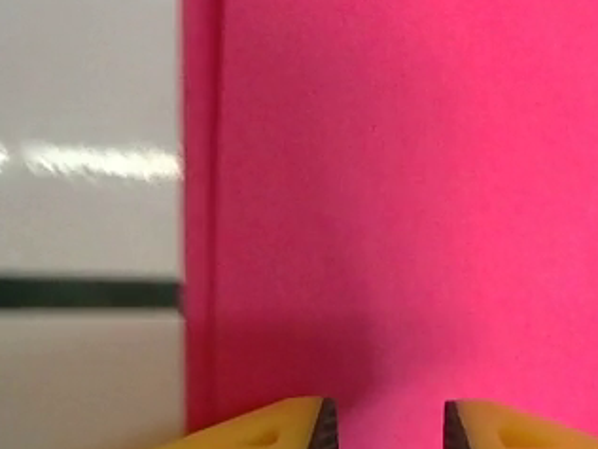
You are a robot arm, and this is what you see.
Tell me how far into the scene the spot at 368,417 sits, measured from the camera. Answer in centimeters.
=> 10.5 centimeters
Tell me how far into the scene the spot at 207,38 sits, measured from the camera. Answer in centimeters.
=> 8.4 centimeters
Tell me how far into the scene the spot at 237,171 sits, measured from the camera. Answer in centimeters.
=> 8.8 centimeters
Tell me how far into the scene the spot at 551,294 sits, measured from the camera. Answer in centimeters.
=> 12.2 centimeters
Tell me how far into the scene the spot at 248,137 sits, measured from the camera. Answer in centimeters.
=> 8.8 centimeters
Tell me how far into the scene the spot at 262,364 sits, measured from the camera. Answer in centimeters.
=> 9.4 centimeters
